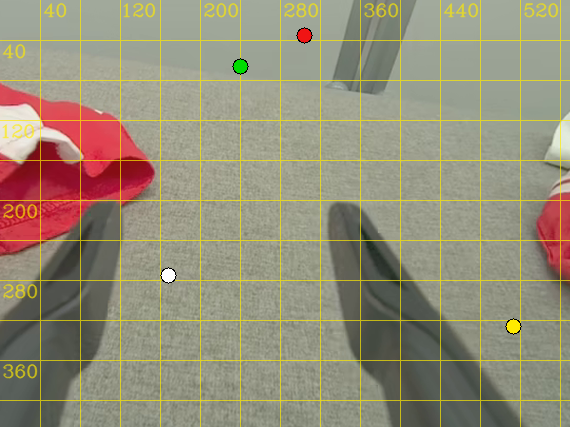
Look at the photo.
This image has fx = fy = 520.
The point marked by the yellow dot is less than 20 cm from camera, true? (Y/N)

N

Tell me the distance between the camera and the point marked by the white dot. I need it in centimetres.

23

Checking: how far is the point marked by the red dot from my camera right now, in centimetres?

73

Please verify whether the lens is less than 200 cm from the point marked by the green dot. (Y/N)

Y

